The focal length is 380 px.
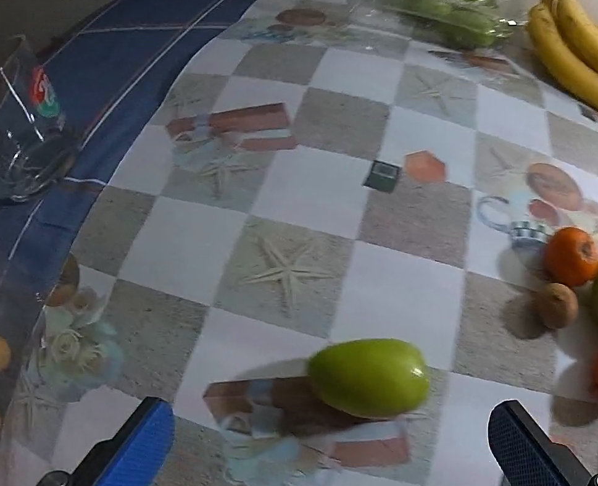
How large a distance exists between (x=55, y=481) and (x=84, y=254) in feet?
0.64

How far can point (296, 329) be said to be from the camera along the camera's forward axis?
196 mm

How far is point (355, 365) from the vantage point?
0.15m

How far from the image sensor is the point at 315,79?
0.29m

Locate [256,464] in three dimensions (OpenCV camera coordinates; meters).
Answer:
(-0.023, 0.106, 0.161)

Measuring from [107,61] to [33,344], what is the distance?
31.2cm

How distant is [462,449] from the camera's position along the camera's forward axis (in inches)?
6.20

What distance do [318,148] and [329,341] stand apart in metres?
0.13

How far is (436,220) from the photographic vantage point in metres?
0.23

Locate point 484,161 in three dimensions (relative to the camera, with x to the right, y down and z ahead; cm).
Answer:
(13.3, -6.3, 24.9)

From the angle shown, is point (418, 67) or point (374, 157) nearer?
point (374, 157)

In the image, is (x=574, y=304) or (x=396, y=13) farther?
(x=396, y=13)

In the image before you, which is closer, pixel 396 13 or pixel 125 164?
pixel 125 164

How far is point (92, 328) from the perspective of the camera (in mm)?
201

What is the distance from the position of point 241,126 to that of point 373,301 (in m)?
0.16

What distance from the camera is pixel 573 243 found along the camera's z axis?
0.18m

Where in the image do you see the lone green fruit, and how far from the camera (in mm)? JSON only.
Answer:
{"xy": [369, 377], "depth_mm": 149}

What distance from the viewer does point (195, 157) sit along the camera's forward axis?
0.853 ft
